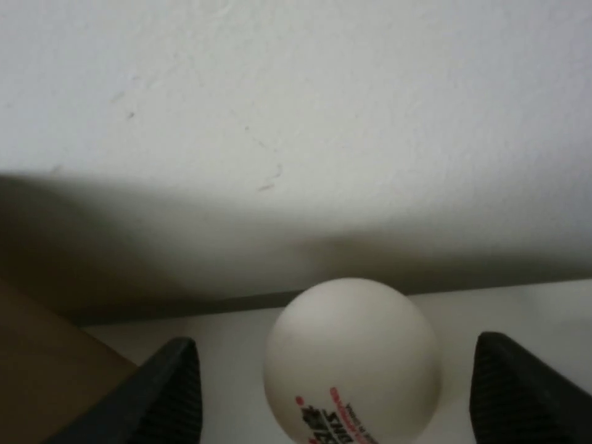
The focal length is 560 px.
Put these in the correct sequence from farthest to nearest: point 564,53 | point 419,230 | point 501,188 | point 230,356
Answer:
1. point 230,356
2. point 419,230
3. point 501,188
4. point 564,53

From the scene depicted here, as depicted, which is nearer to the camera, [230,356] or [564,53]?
[564,53]

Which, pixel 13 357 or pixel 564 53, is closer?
pixel 564 53

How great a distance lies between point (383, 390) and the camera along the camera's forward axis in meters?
0.107

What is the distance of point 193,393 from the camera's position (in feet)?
0.372

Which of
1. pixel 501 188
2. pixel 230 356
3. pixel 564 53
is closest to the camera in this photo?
pixel 564 53

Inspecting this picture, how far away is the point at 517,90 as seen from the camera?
79 mm

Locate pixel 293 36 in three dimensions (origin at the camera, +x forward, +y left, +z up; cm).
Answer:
(7.7, 0.0, 2.5)

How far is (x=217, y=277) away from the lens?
176 millimetres

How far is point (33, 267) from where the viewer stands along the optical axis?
0.638 ft

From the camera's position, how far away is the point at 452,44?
2.89 inches

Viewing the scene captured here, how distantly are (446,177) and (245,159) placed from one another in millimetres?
38

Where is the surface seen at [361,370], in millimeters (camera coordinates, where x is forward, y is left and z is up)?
(108, -13, -29)

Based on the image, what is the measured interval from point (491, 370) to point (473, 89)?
0.180 feet

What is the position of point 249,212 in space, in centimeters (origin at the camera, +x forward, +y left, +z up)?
(13.0, 1.1, 0.2)

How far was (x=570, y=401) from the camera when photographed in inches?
3.36

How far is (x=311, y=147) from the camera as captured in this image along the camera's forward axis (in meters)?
0.101

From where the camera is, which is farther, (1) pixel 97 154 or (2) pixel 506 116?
(1) pixel 97 154

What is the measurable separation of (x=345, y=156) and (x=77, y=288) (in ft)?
0.482

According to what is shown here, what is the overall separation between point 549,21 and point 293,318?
0.076 m

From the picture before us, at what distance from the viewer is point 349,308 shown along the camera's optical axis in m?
0.116

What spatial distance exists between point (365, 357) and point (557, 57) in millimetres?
64

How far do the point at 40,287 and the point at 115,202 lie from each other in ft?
0.329
